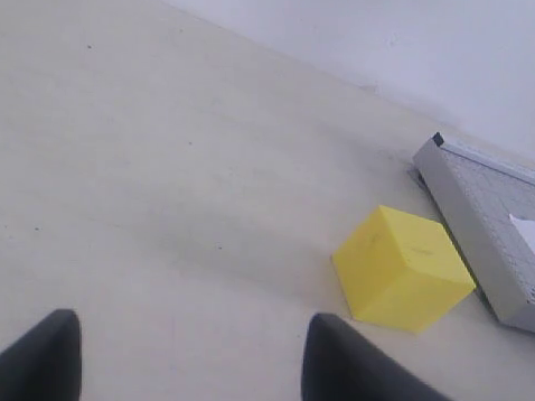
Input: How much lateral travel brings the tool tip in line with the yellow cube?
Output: The side offset from the fingertips to the yellow cube works out to 0.138 m to the right.
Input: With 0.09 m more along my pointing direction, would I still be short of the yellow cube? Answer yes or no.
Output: Yes.
